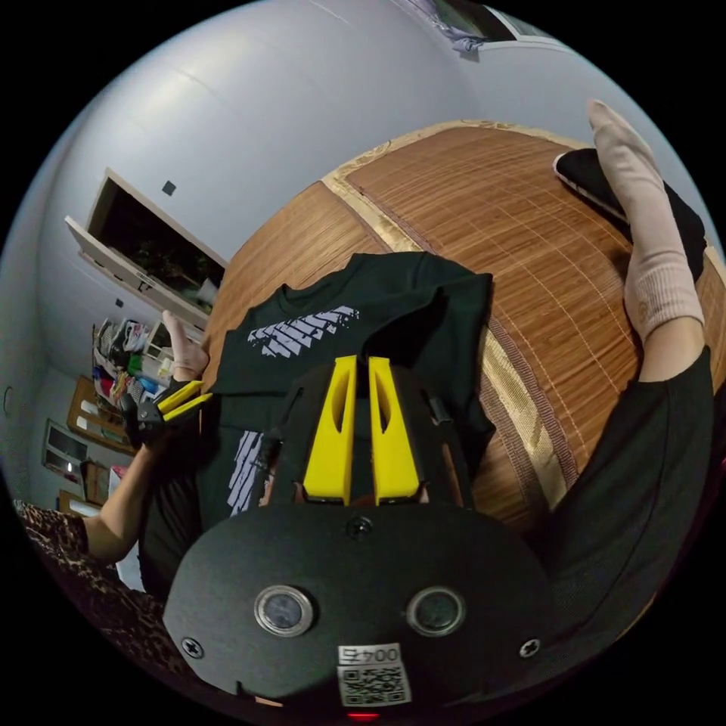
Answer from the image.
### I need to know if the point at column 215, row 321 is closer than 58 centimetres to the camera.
no

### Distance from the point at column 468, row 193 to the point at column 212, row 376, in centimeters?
84.6 centimetres

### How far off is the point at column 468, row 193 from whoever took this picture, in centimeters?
31.0 centimetres

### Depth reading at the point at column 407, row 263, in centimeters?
29.6 centimetres

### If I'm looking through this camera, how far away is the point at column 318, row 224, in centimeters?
59.1 centimetres

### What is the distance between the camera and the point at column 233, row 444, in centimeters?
37.5 centimetres

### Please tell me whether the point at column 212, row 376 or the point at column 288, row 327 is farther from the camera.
the point at column 212, row 376

